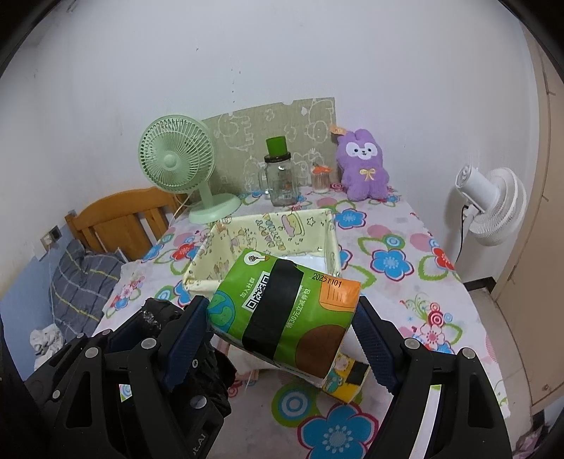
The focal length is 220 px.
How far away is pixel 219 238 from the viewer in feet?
1.183

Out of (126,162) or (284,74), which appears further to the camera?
(126,162)

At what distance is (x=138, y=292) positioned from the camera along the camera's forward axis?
0.398m

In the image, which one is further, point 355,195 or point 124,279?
point 124,279

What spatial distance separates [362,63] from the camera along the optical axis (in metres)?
0.448

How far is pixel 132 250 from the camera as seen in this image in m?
0.922

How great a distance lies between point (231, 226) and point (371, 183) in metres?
0.384

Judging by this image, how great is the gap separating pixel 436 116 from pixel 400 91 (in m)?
0.156

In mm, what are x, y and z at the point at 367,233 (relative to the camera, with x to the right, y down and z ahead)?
(184, -17, 433)

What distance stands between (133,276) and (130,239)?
0.577 metres

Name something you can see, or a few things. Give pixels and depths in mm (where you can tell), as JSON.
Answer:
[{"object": "black bag", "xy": [215, 367]}, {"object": "green tissue pack", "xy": [282, 311], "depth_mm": 102}, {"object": "pale yellow fabric basket", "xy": [333, 244], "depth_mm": 266}, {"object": "white fan", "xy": [490, 205]}]

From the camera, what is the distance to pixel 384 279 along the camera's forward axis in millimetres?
324

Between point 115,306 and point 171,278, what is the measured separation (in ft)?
0.527

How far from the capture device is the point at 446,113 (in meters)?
0.478

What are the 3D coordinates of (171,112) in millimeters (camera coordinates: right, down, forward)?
(-372, -443, 577)

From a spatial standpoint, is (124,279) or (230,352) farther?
(124,279)

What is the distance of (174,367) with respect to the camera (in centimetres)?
6.4

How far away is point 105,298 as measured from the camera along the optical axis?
694mm
